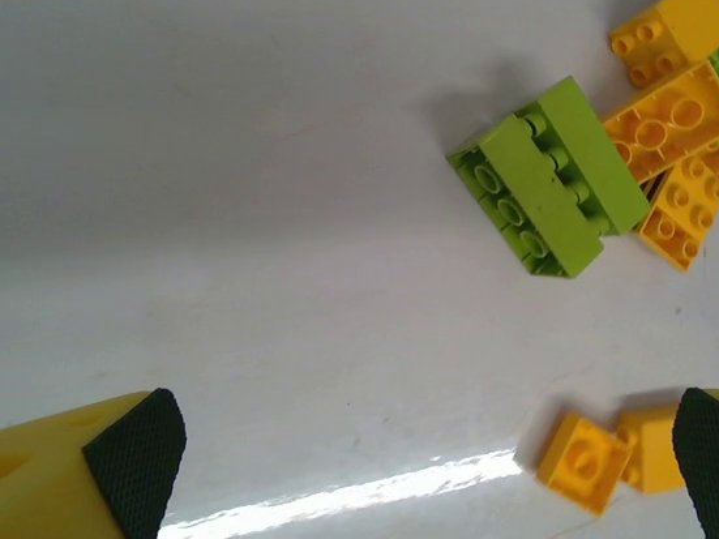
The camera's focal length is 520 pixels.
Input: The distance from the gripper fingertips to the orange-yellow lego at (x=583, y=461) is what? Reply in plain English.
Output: The gap is 15.5 centimetres.
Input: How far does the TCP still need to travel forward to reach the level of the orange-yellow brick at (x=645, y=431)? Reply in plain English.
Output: Close to 9.0 centimetres.
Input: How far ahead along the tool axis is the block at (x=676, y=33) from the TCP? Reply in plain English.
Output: I'd say 15.9 centimetres.
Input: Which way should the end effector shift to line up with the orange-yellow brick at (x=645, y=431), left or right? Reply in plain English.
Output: Right, I think.
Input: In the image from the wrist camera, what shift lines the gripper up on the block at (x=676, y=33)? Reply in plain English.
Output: 10.6 centimetres right and 5.2 centimetres up.
